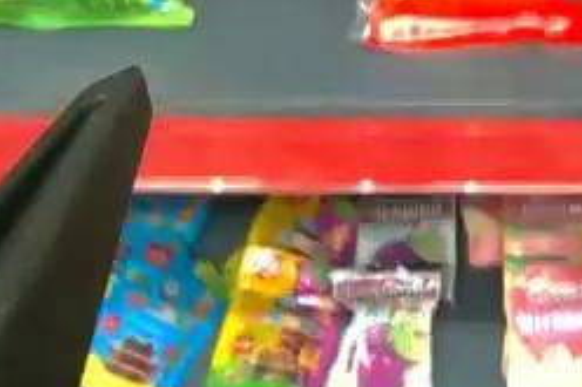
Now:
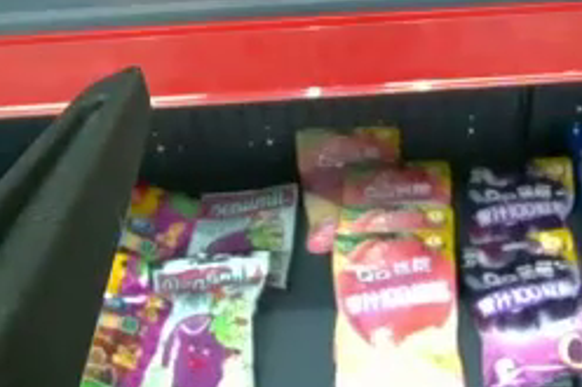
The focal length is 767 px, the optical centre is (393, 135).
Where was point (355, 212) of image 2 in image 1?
[518, 230]
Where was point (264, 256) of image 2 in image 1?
[435, 271]
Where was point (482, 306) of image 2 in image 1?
out of view
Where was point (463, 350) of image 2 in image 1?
out of view
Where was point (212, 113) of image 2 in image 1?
hidden
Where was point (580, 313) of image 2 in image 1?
out of view
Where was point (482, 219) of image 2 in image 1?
out of view
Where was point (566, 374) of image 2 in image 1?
out of view
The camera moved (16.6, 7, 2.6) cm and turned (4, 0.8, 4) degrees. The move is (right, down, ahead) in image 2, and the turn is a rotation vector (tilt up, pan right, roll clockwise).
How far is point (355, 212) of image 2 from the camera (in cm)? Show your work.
Same point in image 1: (518, 230)
Lens distortion: small
With the camera's turn undone = (518, 230) rotated by (-4, -0.8, -4) degrees = (517, 276)
Disparity in x = 517 − 355 = 162 px
Pixels from centre = 517 − 393 = 124 px
Depth = (focal length × move right − pixels from centre × move ahead) ÷ disparity = (767 × 16.6 − 124 × 2.6) ÷ 162 = (12732.2 − 322.4) ÷ 162 = 12409.8 ÷ 162 = 76.6 cm
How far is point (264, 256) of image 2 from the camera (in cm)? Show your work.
Same point in image 1: (435, 271)
Lens distortion: small
With the camera's turn undone = (435, 271) rotated by (-4, -0.8, -4) degrees = (436, 324)
Disparity in x = 436 − 264 = 172 px
Pixels from centre = 436 − 393 = 43 px
Depth = (focal length × move right − pixels from centre × move ahead) ÷ disparity = (767 × 16.6 − 43 × 2.6) ÷ 172 = (12732.2 − 111.8) ÷ 172 = 12620.4 ÷ 172 = 73.4 cm
